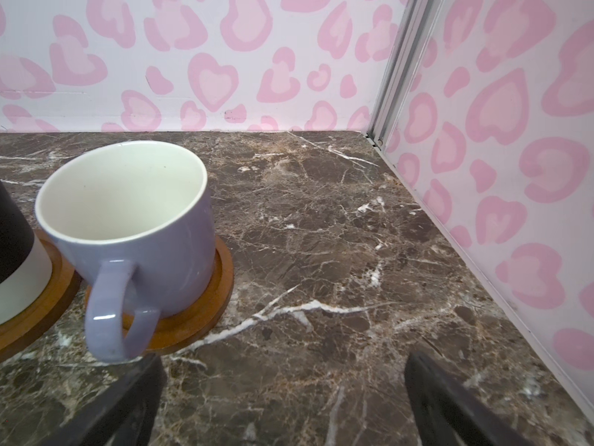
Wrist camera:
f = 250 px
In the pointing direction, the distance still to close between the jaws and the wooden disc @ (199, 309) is 8 cm.
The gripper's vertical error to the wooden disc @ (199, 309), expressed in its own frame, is 5 cm down.
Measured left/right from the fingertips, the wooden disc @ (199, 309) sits 6 cm left.
